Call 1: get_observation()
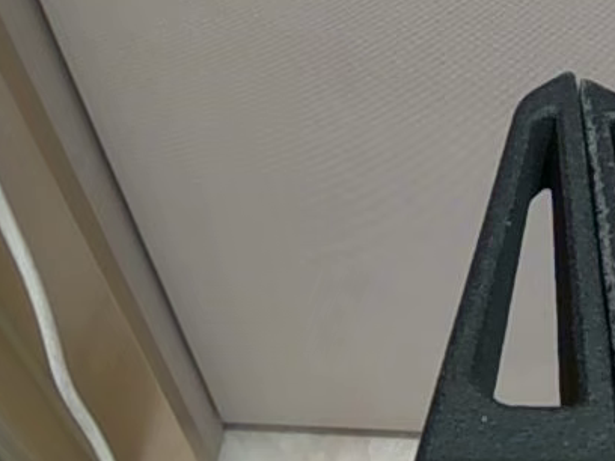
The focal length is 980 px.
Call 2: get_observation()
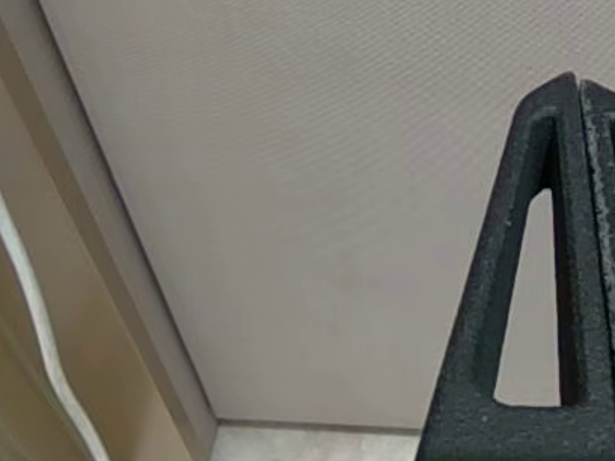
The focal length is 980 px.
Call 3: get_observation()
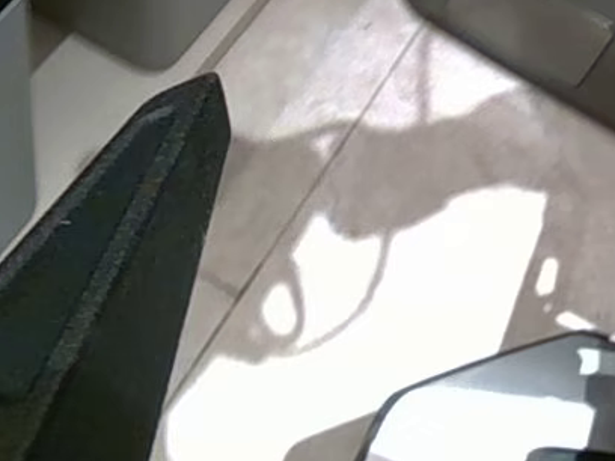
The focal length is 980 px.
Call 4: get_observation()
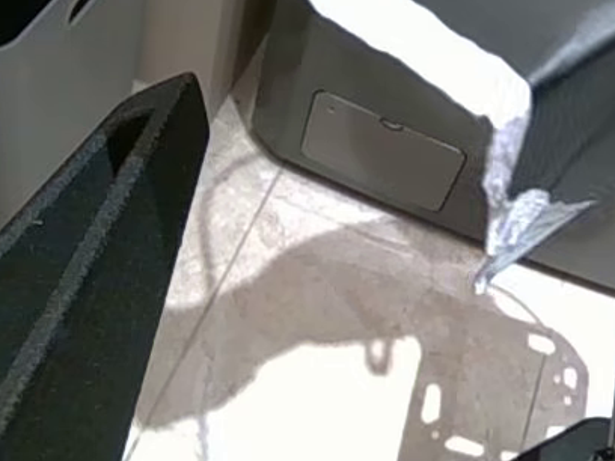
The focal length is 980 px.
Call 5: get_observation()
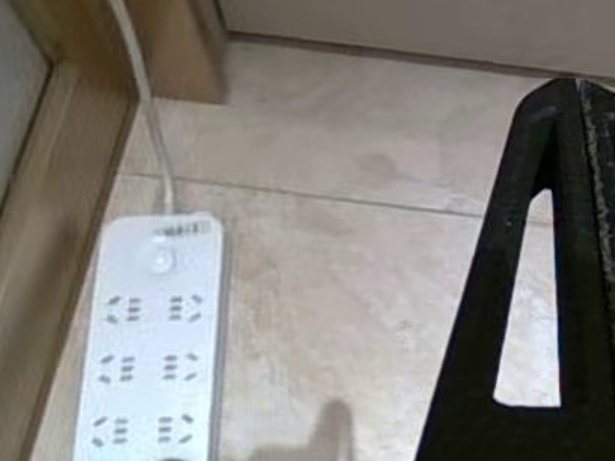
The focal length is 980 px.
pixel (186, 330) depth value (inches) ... 31.0
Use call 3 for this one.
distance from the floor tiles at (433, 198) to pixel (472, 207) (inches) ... 1.6
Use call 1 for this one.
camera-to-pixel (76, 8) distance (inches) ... 18.8
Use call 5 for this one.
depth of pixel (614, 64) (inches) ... 30.6
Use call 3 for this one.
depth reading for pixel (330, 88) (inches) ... 41.5
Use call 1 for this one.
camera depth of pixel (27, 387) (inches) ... 25.1
